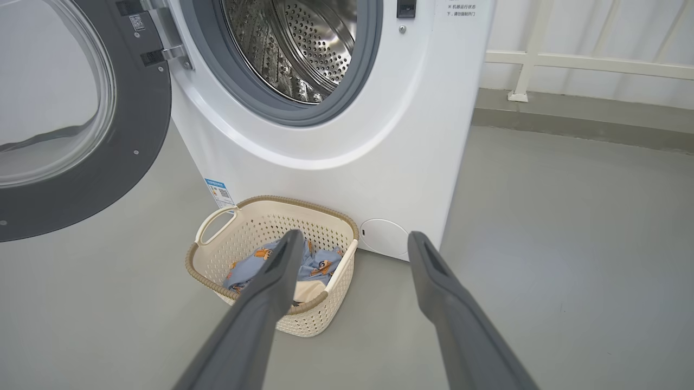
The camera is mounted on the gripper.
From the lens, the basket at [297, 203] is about 54.8 centimeters away.
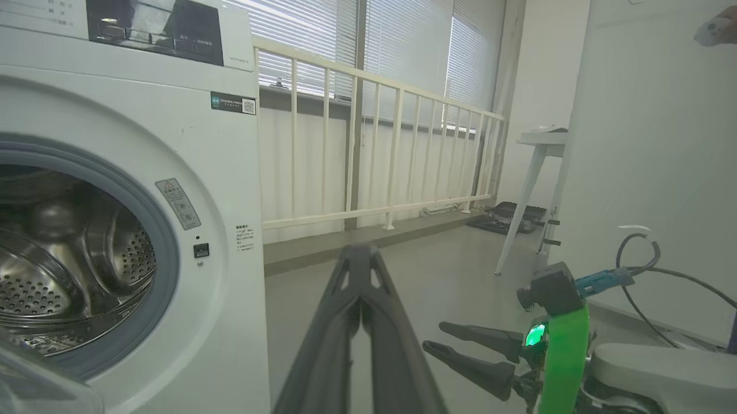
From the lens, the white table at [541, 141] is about 121.8 centimeters away.
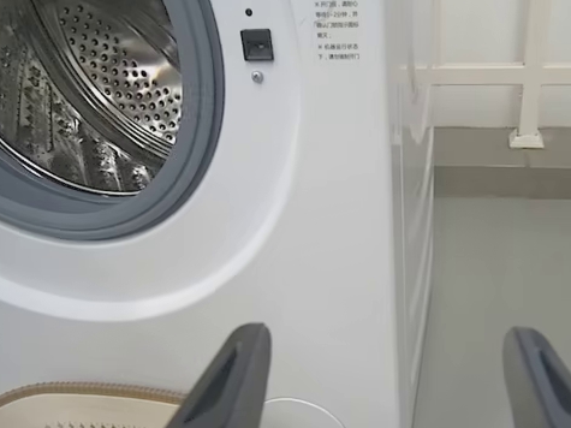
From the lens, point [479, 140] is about 119.5 centimeters away.
